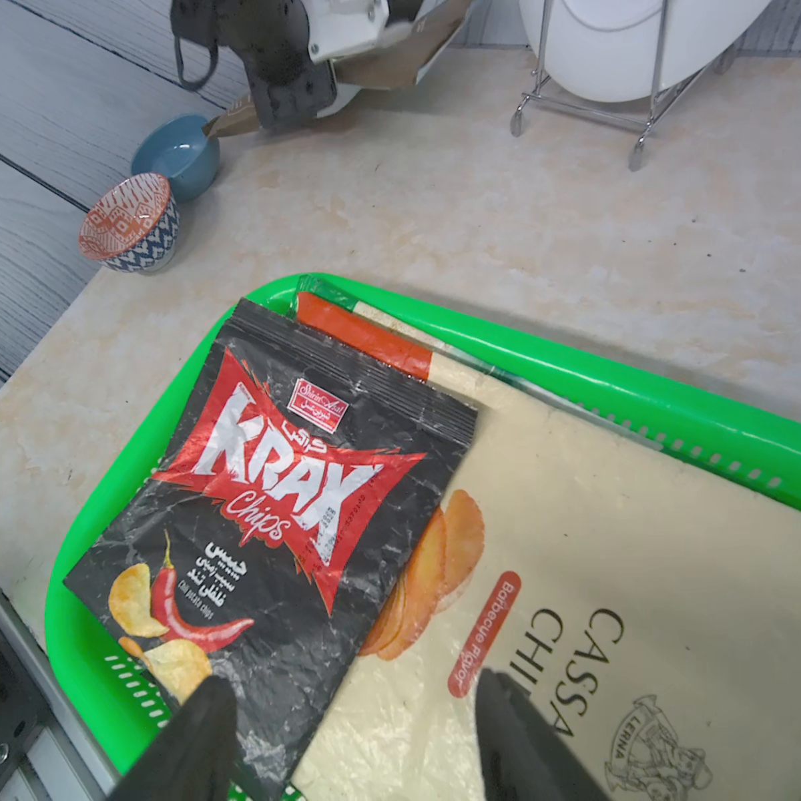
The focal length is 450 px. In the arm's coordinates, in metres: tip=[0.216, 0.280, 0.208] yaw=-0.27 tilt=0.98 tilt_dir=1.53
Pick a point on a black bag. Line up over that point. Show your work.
Black bag: at (280, 512)
Spot straight below the gripper: (438, 680)
Error right in the image ≈ -0.076 m
Error up in the image ≈ 0.070 m
Image right, in the arm's axes = (cos(yaw), sin(yaw)) = (cos(-0.27), sin(-0.27)) = (0.964, -0.267)
Image up, in the arm's axes = (-sin(yaw), cos(yaw)) = (0.267, 0.964)
Move = error right · image right + error up · image up = -0.076 · (0.964, -0.267) + 0.070 · (0.267, 0.964) = (-0.055, 0.088) m
Target = tip + move = (0.216, 0.280) + (-0.055, 0.088) = (0.161, 0.368) m
Distance to move = √((-0.055)² + 0.088²) = 0.104 m
Lined up before the move (within 0.02 m)? 0.104 ≥ 0.02, so no
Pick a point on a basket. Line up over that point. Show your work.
Basket: at (763, 445)
Spot straight below the gripper: (438, 680)
Error right in the image ≈ 0.137 m
Error up in the image ≈ 0.079 m
Image right, in the arm's axes = (cos(yaw), sin(yaw)) = (cos(-0.27), sin(-0.27)) = (0.964, -0.267)
Image up, in the arm's axes = (-sin(yaw), cos(yaw)) = (0.267, 0.964)
Move = error right · image right + error up · image up = 0.137 · (0.964, -0.267) + 0.079 · (0.267, 0.964) = (0.153, 0.040) m
Target = tip + move = (0.216, 0.280) + (0.153, 0.040) = (0.369, 0.320) m
Distance to move = √(0.153² + 0.040²) = 0.158 m
Lined up before the move (within 0.02 m)? 0.158 ≥ 0.02, so no
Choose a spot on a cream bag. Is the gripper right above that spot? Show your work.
Cream bag: at (660, 589)
Spot straight below the gripper: (438, 680)
Error right in the image ≈ 0.085 m
Error up in the image ≈ 0.029 m
Image right, in the arm's axes = (cos(yaw), sin(yaw)) = (cos(-0.27), sin(-0.27)) = (0.964, -0.267)
Image up, in the arm's axes = (-sin(yaw), cos(yaw)) = (0.267, 0.964)
Move = error right · image right + error up · image up = 0.085 · (0.964, -0.267) + 0.029 · (0.267, 0.964) = (0.090, 0.005) m
Target = tip + move = (0.216, 0.280) + (0.090, 0.005) = (0.306, 0.285) m
Distance to move = √(0.090² + 0.005²) = 0.090 m
Lined up (within 0.02 m)? 0.090 ≥ 0.02, so no
